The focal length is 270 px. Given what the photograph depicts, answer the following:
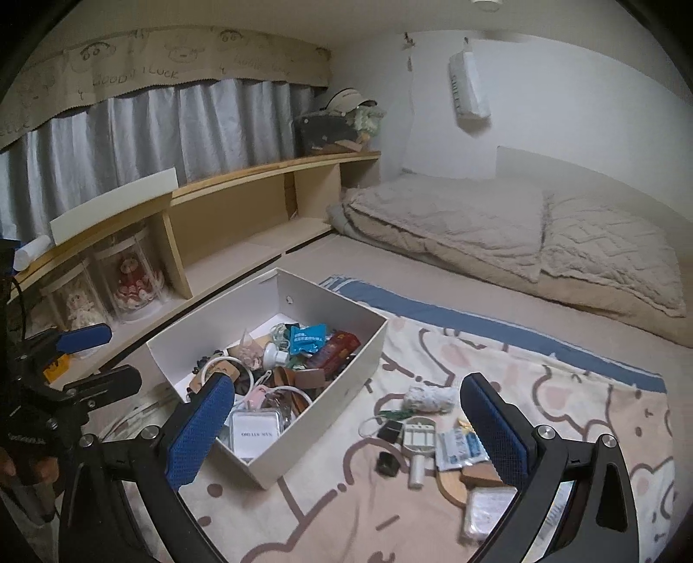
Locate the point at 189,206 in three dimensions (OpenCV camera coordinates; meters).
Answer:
(-0.549, -0.317, 0.765)

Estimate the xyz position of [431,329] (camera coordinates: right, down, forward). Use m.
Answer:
(0.174, 0.066, 0.546)

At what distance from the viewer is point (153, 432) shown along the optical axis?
6.3cm

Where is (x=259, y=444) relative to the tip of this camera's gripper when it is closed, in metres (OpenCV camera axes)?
(-0.116, 0.152, 0.166)

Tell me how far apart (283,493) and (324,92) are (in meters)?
1.633

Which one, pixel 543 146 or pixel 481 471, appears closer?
pixel 481 471

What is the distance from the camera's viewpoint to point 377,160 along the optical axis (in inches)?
47.94

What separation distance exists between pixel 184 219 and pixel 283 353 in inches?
26.48

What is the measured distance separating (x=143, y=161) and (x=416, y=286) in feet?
3.195

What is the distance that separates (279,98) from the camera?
0.937m

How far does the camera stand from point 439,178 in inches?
39.95

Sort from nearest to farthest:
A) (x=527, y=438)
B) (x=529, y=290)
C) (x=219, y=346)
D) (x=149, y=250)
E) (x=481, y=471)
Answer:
1. (x=527, y=438)
2. (x=481, y=471)
3. (x=219, y=346)
4. (x=149, y=250)
5. (x=529, y=290)

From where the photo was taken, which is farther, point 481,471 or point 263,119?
point 263,119

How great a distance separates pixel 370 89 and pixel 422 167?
0.489 meters

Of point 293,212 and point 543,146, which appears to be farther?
point 293,212

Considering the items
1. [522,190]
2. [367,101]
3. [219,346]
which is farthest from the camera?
[367,101]

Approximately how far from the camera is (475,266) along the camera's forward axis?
0.761m

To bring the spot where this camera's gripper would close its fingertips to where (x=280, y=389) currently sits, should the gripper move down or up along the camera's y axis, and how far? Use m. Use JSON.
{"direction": "down", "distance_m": 0.093}

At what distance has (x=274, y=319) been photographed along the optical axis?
57.9cm

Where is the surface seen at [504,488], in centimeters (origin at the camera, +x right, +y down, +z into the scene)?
(19.9, 24.3, 23.4)

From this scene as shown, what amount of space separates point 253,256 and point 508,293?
0.809 meters

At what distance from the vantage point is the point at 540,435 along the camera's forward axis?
0.061m

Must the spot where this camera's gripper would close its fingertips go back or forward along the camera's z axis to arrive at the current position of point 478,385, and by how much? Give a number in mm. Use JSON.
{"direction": "back", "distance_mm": 33}

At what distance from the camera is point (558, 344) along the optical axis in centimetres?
47.0

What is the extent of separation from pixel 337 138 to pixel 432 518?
1274 mm

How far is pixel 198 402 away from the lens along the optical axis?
3.30 inches

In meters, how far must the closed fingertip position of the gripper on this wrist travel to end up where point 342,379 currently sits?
0.222
